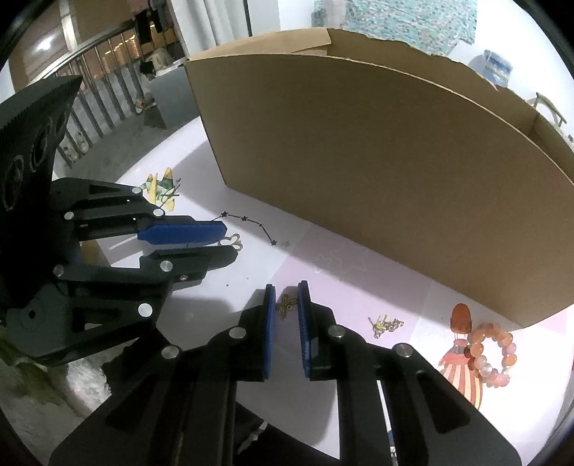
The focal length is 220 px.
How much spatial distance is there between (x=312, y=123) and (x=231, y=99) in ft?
0.16

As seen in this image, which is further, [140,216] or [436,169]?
[140,216]

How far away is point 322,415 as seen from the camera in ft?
0.29

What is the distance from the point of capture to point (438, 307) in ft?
0.37

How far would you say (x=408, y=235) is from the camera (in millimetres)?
108

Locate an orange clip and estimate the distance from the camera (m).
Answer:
(461, 317), 0.105 m

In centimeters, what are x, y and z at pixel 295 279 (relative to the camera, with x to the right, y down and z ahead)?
(0.7, 2.6, 13.4)

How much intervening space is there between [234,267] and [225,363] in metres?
0.08

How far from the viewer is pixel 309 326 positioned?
3.21 inches

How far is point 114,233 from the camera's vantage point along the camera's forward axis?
10.9cm

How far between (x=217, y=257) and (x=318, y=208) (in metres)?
0.07

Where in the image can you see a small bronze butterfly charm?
[286, 305]

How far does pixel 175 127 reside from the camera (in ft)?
4.07

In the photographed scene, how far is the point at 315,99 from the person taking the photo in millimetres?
76

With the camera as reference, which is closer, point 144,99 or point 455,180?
point 455,180

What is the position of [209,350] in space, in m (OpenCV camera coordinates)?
(-0.027, 0.040, 0.068)

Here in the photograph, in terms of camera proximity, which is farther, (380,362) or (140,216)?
(140,216)

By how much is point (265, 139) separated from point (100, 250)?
182mm

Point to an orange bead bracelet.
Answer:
(492, 355)

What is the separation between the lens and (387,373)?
2.39 inches
